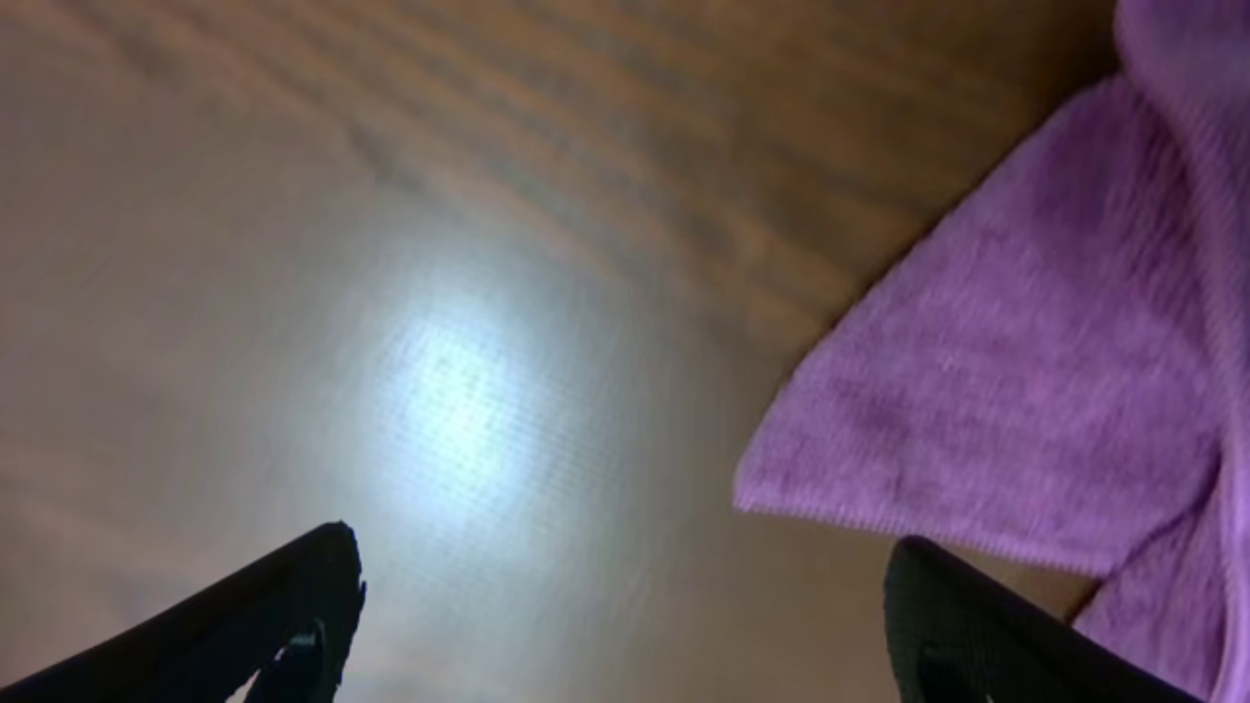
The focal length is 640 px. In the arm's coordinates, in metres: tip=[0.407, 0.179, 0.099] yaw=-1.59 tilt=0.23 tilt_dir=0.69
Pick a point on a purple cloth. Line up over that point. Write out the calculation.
Purple cloth: at (1008, 418)
Where the gripper would land: (673, 374)
Gap right in the picture ≈ 0.098 m
Gap up in the picture ≈ -0.008 m
Picture right, in the arm's axes = (cos(yaw), sin(yaw)) = (cos(-1.59), sin(-1.59)) = (-0.019, -1.000)
Picture up, in the arm's axes = (-sin(yaw), cos(yaw)) = (1.000, -0.019)
Move = gap right × picture right + gap up × picture up = 0.098 × (-0.019, -1.000) + (-0.008) × (1.000, -0.019) = (-0.010, -0.098) m
Goal = tip + move = (0.407, 0.179) + (-0.010, -0.098) = (0.397, 0.081) m
Distance to move = √((-0.010)² + (-0.098)²) = 0.099 m
Lined up before moving (within 0.02 m)? 0.099 ≥ 0.02, so no
